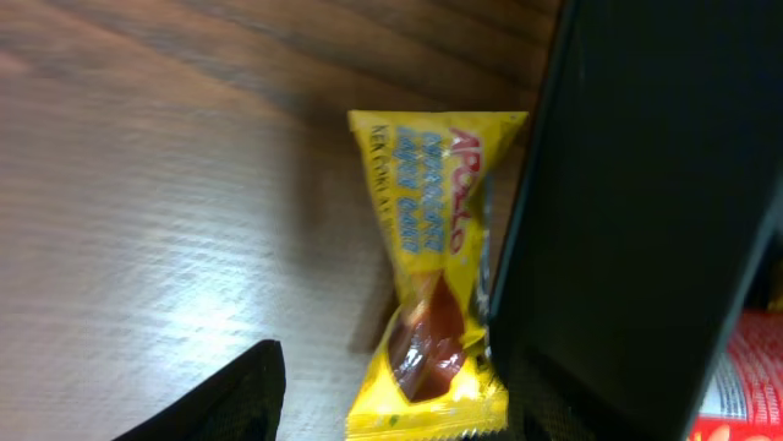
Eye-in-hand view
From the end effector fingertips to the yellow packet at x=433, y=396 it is 41 millimetres.
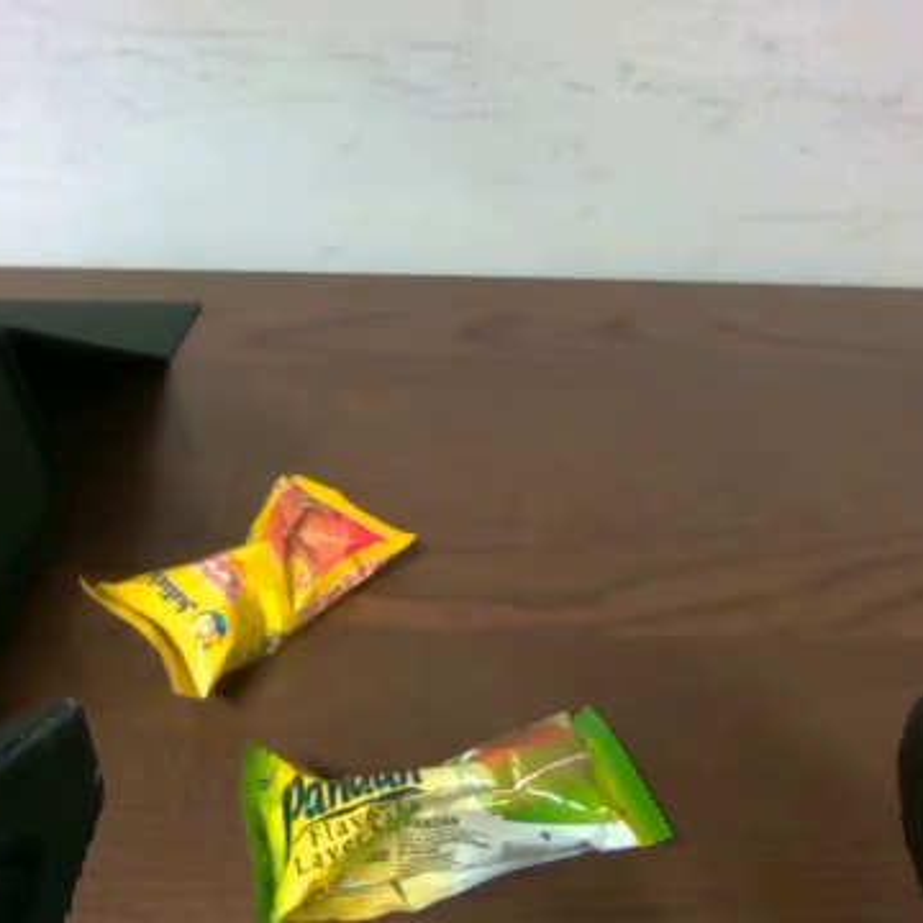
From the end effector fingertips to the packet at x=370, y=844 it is 155 millimetres.
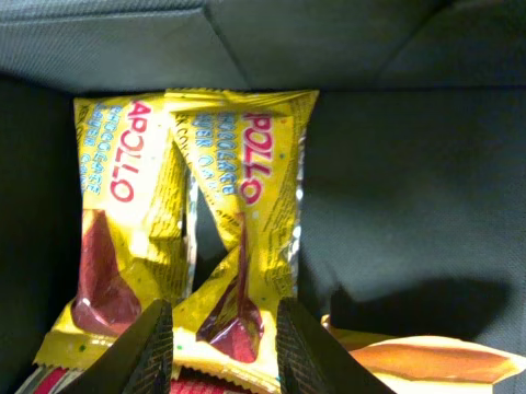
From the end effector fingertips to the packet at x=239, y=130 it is 58 millimetres.
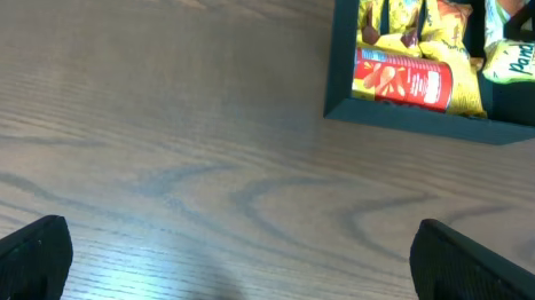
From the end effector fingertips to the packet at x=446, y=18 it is 420 millimetres.
